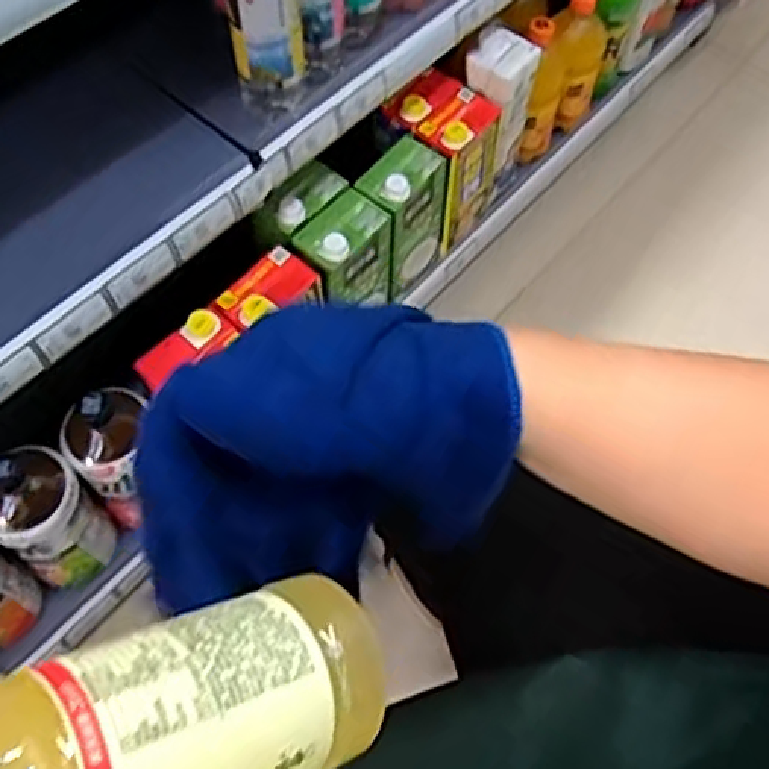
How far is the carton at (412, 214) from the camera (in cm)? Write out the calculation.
Edges: (408, 135), (393, 299)
Real span ~ 18.9 cm
Span in the image = sqrt((408 - 393)**2 + (299 - 135)**2) = 165 px
Focal length ~ 870 px
Depth = focal length * real span / span in the image = 870 * 18.9 / 165 = 99.7 cm
